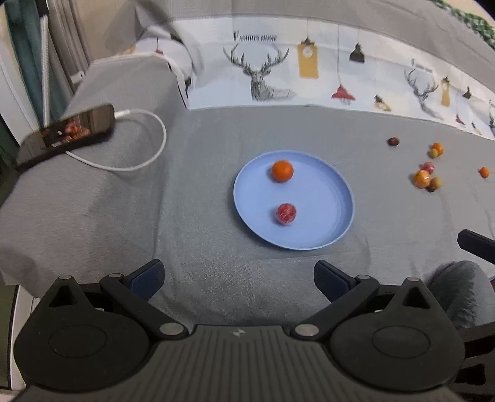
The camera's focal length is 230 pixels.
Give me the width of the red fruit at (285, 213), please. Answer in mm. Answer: Somewhere near 32 mm.
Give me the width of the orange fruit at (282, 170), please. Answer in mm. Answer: Somewhere near 41 mm.
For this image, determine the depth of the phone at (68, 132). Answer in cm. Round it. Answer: Roughly 23 cm.
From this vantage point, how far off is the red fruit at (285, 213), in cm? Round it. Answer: Roughly 34 cm from the viewpoint.
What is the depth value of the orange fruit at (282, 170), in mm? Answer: 389 mm or so.
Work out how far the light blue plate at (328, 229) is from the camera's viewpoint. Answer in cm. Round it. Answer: I'd estimate 34 cm.
